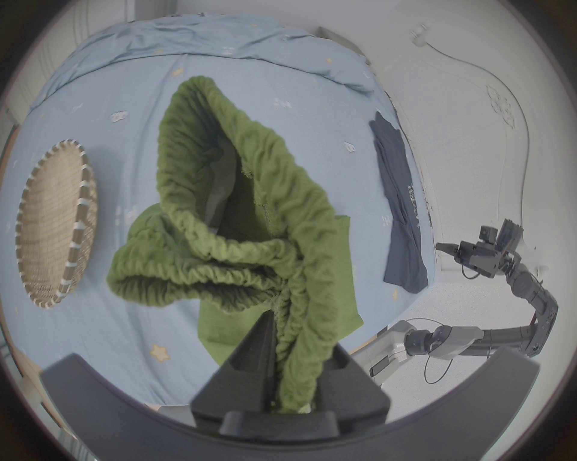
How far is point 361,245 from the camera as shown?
1.236 feet

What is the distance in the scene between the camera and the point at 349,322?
0.307 metres

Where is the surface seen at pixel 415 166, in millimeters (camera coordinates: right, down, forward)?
(635, -322, 614)

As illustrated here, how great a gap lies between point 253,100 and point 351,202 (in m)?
0.359

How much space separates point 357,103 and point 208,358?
90.3 cm

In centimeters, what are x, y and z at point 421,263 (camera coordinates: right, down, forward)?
(46.9, 11.4, 44.3)

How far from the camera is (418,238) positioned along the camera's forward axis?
0.497m

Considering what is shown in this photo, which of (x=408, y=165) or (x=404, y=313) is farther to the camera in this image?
(x=408, y=165)

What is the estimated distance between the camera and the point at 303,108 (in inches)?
14.53

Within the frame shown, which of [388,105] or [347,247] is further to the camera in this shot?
[388,105]

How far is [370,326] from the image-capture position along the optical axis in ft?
1.195

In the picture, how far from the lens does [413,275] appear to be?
0.440 meters

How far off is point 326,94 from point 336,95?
58 mm

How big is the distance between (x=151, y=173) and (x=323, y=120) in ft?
1.463

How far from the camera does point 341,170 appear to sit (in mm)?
386

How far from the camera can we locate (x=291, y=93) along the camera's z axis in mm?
362

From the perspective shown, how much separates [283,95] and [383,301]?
65.9 centimetres

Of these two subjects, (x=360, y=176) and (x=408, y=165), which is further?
(x=408, y=165)

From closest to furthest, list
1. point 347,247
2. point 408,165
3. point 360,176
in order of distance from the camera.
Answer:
1. point 347,247
2. point 360,176
3. point 408,165

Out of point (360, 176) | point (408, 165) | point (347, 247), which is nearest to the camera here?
point (347, 247)

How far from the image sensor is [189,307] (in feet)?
0.703

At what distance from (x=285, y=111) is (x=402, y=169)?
49.9 centimetres

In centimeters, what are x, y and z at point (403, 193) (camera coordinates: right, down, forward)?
(41.7, -13.6, 47.9)
